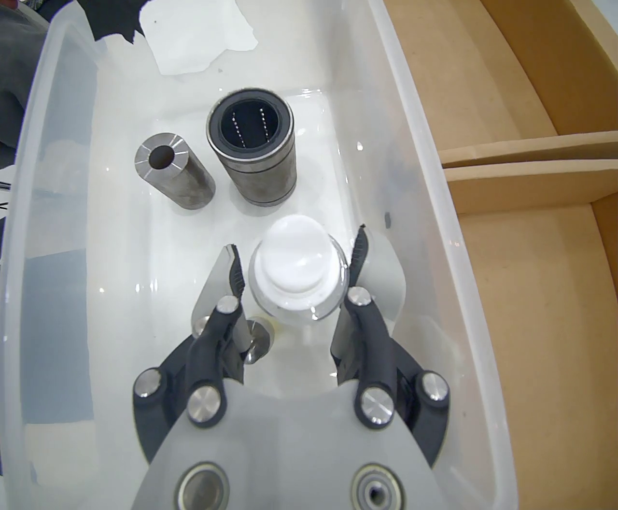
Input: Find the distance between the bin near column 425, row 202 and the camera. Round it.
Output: 10 centimeters.
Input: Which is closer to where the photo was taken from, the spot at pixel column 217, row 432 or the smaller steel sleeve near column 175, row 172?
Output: The spot at pixel column 217, row 432.
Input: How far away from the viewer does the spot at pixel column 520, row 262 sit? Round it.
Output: 18 centimeters.
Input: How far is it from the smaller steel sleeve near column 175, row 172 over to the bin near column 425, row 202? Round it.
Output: 15 centimeters.
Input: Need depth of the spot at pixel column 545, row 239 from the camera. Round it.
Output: 18 centimeters.
